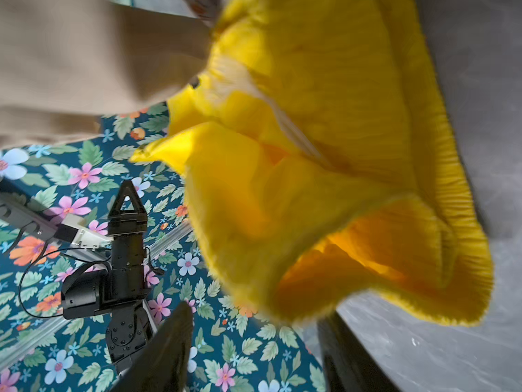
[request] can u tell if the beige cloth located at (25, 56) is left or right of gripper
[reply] Left.
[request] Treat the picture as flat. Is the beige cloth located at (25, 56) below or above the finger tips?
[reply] Above.
